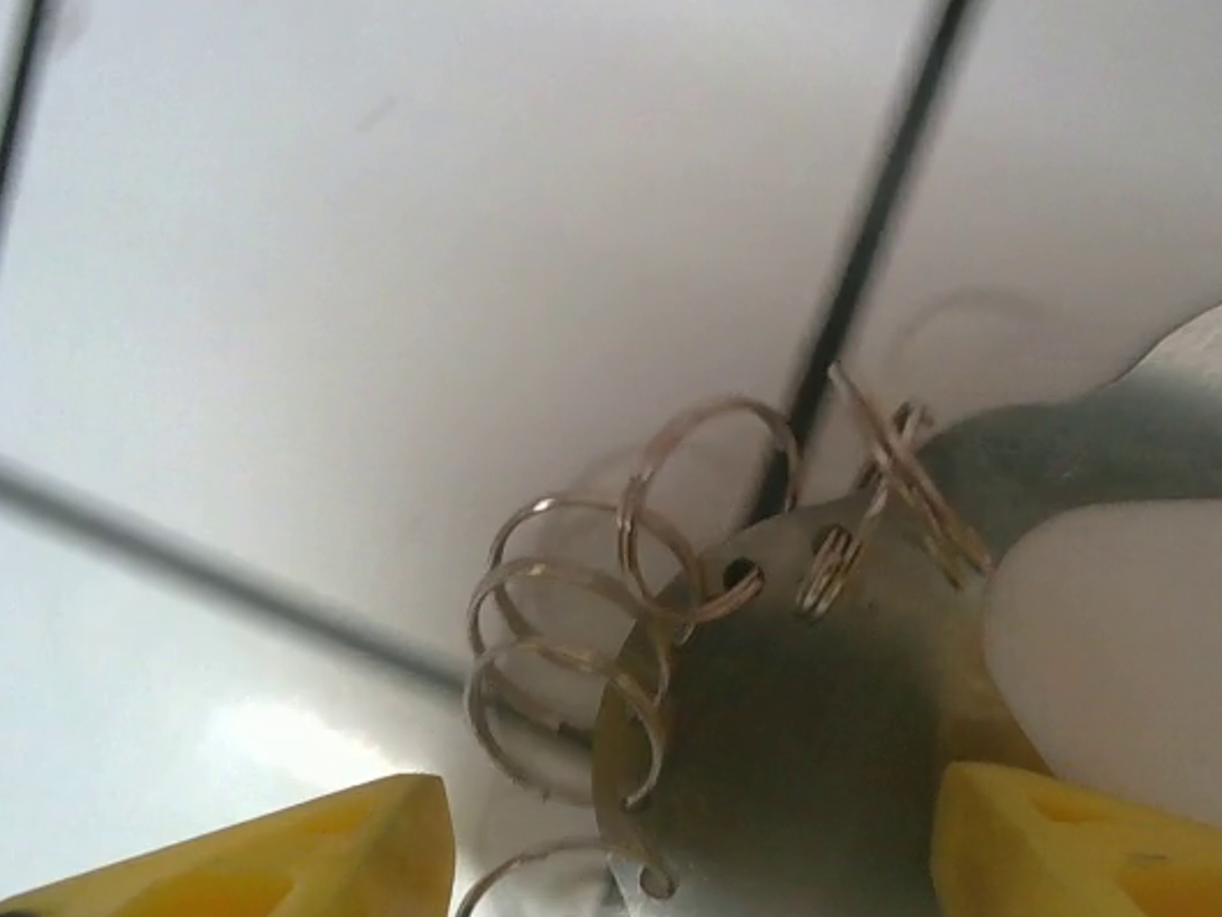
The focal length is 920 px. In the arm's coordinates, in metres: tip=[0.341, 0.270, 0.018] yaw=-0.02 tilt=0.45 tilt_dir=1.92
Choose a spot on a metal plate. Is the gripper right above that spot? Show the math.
Metal plate: at (816, 735)
Spot straight below the gripper: (701, 799)
Gap right in the image ~ 0.012 m
Gap up in the image ~ 0.007 m
Image right, in the arm's axes = (cos(yaw), sin(yaw)) = (cos(-0.02), sin(-0.02)) = (1.000, -0.020)
Image up, in the arm's axes = (-sin(yaw), cos(yaw)) = (0.020, 1.000)
Move = gap right * image right + gap up * image up = 0.012 * (1.000, -0.020) + 0.007 * (0.020, 1.000) = (0.012, 0.007) m
Target = tip + move = (0.341, 0.270) + (0.012, 0.007) = (0.353, 0.277) m
Distance to move = sqrt(0.012**2 + 0.007**2) = 0.014 m
Lined up (within 0.02 m)? 0.014 < 0.02, so yes
